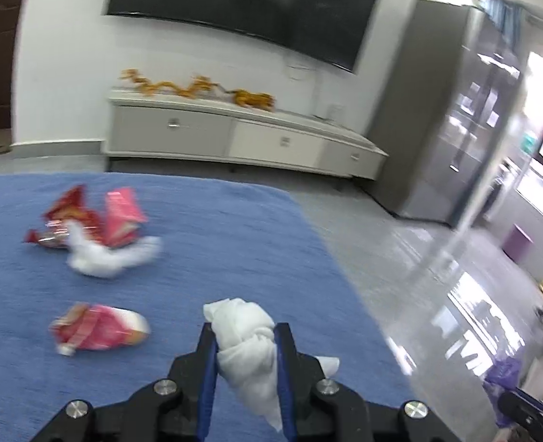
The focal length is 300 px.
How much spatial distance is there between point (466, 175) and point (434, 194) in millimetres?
465

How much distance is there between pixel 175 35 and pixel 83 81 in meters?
0.554

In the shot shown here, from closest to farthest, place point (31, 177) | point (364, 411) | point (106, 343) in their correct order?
point (364, 411)
point (106, 343)
point (31, 177)

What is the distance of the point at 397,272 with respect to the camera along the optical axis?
4.693 feet

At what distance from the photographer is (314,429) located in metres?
0.064

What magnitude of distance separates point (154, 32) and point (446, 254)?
2378mm

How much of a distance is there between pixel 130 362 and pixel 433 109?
2.154 metres

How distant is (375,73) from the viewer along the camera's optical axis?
1972 millimetres

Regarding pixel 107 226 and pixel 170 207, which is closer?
pixel 107 226

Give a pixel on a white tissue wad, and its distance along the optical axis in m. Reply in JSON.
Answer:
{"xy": [249, 358], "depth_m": 0.101}

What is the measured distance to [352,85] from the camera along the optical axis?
6.442 ft

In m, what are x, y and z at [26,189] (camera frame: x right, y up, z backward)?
(-0.372, 0.062, -0.334)

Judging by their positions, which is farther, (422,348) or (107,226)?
(422,348)

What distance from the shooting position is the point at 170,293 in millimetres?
275

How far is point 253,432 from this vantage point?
184 millimetres

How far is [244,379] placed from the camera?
101 millimetres

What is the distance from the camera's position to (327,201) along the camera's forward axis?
1.869 metres

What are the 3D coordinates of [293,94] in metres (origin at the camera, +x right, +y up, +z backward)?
(0.155, 0.842, -1.830)
